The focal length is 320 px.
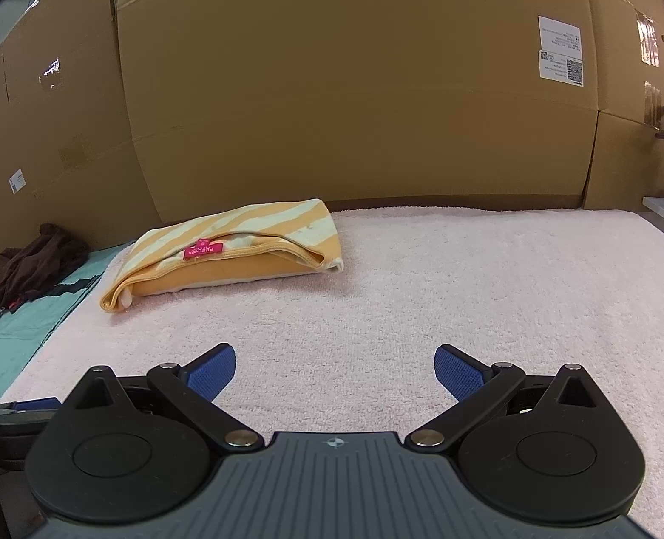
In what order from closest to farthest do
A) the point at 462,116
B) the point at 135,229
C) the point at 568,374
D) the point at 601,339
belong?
the point at 568,374, the point at 601,339, the point at 462,116, the point at 135,229

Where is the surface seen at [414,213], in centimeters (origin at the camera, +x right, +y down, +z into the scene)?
(10.6, -7.3, 39.8)

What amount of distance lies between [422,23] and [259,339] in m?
0.39

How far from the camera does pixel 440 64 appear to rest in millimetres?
310

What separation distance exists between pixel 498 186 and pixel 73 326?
0.59 meters

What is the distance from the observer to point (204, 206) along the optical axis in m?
0.44

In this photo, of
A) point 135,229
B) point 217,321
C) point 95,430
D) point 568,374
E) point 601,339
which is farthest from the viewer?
point 135,229

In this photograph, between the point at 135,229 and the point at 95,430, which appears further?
the point at 135,229

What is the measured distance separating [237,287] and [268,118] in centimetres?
21.6

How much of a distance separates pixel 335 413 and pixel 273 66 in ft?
1.22

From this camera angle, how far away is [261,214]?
0.33m

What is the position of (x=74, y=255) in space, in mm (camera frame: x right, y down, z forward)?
(-517, -31, 486)

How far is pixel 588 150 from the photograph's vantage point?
0.34 m

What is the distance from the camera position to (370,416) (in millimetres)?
170

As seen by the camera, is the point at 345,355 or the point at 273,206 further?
the point at 273,206

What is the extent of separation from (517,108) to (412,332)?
0.33m

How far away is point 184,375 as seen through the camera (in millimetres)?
93

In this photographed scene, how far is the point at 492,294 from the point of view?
0.804 ft

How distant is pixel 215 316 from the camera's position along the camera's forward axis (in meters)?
0.28

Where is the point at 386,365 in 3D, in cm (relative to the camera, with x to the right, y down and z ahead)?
(3.6, 6.3, 20.3)

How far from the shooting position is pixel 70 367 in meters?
0.23

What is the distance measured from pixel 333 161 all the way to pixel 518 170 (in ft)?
0.85

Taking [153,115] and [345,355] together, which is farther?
[153,115]
